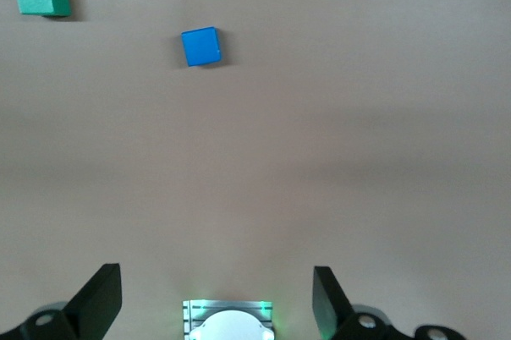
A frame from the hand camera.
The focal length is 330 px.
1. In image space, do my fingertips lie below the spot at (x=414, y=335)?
no
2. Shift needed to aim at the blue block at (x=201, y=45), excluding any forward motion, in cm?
left 4.6 cm and up 18.2 cm
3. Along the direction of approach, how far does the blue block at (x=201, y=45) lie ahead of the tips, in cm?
34.1 cm
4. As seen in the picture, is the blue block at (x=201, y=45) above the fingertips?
yes
